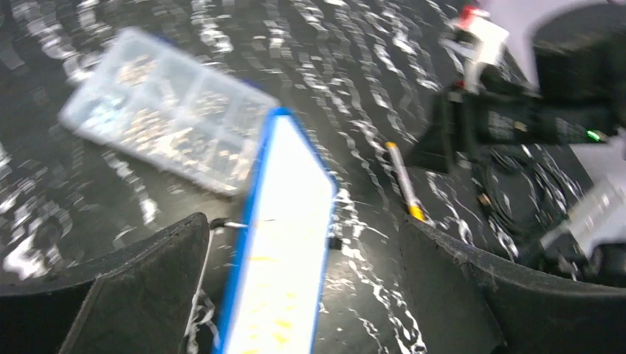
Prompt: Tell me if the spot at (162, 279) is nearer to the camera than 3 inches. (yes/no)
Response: no

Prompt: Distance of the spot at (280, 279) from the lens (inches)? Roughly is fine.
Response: 10 inches.

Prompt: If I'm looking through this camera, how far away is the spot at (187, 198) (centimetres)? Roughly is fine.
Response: I'd estimate 39 centimetres.

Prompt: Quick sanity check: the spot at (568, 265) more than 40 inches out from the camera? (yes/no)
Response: no

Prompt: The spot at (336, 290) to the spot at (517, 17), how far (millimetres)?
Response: That's roughly 652 millimetres.

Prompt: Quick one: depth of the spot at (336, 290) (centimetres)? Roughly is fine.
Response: Depth: 42 centimetres.

